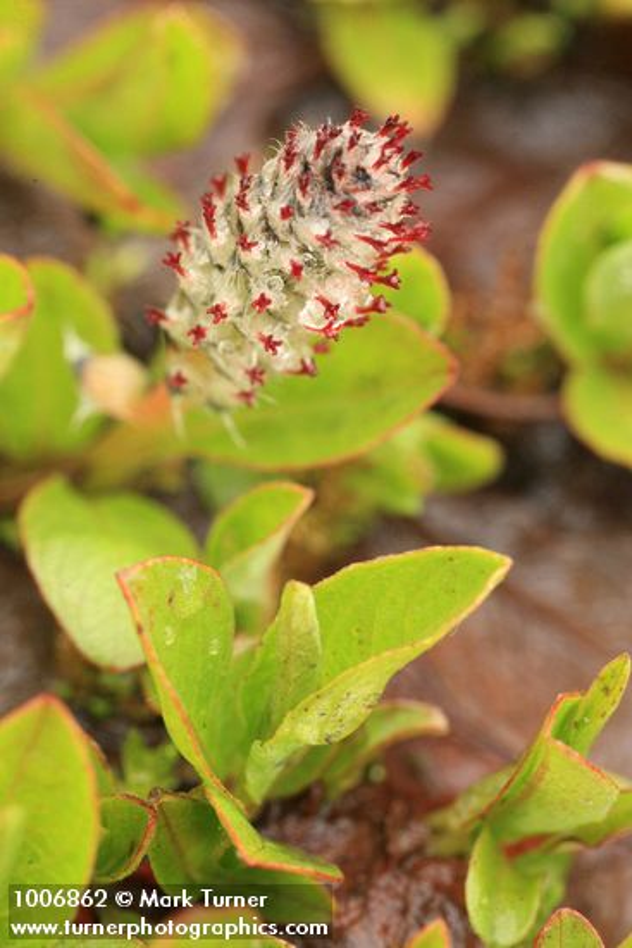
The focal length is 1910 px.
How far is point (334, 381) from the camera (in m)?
0.12
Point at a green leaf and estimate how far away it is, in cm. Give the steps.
Position in the image: (300, 409)
Opposite edges: (90, 474), (452, 364)
Size in the image = √((452 − 90)² + (474 − 364)²) = 378 px
True size ≈ 2.3 cm
Distance from the camera = focal length × true size / size in the image = 1910 × 2.3 / 378 = 11.6 cm
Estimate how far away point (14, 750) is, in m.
0.09
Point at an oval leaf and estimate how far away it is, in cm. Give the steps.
Position in the image: (95, 561)
Opposite edges: (61, 478), (114, 667)
Size in the image = √((114 − 61)² + (667 − 478)²) = 196 px
True size ≈ 1.1 cm
Distance from the camera = focal length × true size / size in the image = 1910 × 1.1 / 196 = 10.7 cm
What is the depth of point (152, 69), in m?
0.13
